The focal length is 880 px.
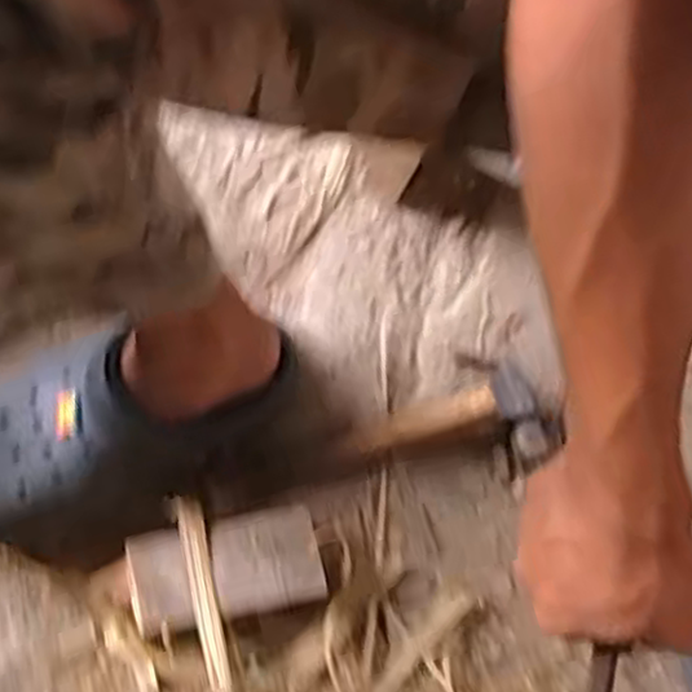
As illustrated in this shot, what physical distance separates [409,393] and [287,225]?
165 mm

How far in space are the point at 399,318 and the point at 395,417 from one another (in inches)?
3.29

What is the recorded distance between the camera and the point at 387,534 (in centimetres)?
65.8

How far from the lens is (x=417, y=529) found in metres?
0.664

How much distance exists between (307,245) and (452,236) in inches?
4.60

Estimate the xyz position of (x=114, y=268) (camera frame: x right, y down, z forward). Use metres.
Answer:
(-0.123, -0.041, 0.449)

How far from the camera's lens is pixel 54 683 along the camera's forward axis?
571 millimetres

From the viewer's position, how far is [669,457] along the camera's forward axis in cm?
37.3

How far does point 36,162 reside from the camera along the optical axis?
14.03 inches

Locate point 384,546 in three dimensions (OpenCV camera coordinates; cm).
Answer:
(2.5, 14.6, 65.4)

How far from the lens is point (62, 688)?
571mm

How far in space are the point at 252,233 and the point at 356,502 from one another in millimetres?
224

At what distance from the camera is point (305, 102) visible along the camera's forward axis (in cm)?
36.3

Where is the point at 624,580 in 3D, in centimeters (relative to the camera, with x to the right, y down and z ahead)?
(11.5, 9.9, 40.1)

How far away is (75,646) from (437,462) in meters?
0.296

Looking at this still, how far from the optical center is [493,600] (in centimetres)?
65.7

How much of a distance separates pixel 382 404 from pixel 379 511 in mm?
80

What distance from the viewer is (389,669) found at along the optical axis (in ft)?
2.037
